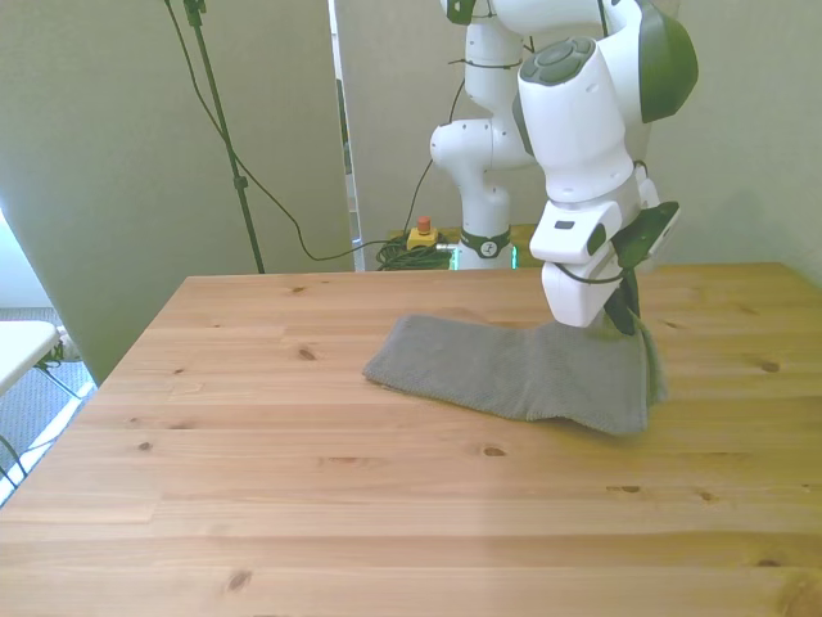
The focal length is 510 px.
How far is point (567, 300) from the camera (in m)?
0.521
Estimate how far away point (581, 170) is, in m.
0.481
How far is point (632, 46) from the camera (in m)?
0.497
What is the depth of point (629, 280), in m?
0.596
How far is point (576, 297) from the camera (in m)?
0.511
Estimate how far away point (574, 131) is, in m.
0.457
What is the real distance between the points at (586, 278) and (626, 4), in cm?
29.9
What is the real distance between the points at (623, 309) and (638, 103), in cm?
22.5
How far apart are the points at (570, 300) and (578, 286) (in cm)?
1.8
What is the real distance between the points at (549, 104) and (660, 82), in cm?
13.4
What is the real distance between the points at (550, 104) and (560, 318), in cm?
21.6
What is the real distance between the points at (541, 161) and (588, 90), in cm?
7.8
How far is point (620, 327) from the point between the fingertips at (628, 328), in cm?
1.5
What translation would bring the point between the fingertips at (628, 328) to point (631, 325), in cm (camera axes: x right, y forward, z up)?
-0.6, -2.0, 0.4
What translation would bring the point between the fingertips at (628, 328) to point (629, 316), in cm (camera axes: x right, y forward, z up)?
-1.0, -2.6, 1.5
